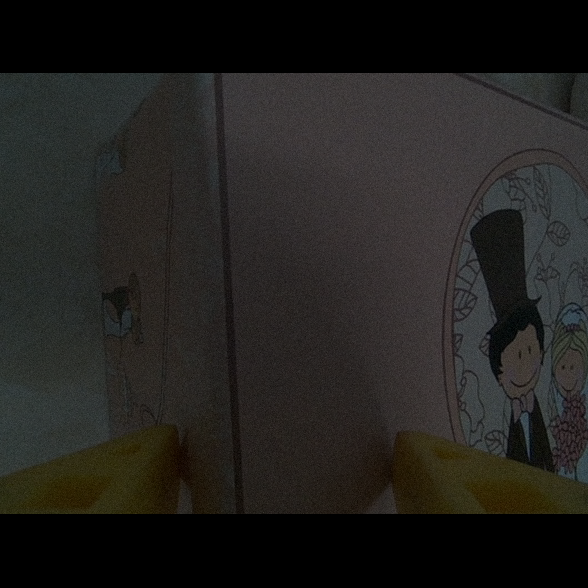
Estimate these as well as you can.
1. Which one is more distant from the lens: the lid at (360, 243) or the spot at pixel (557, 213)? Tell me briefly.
The spot at pixel (557, 213) is deeper.
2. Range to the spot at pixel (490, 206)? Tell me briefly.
Roughly 12.0 centimeters from the viewpoint.
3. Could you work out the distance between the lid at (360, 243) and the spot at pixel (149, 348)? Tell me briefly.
They're about 5.4 centimeters apart.
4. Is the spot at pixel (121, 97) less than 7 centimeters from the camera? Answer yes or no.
No.
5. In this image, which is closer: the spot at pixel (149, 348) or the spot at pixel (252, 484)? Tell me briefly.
I'd say the spot at pixel (252, 484).
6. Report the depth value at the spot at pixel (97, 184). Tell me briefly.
13.7 centimeters, roughly.
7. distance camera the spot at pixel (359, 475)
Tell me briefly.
The depth is 8.9 centimeters.
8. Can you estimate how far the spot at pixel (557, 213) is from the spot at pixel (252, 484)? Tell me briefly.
I'd say 12.9 centimeters.
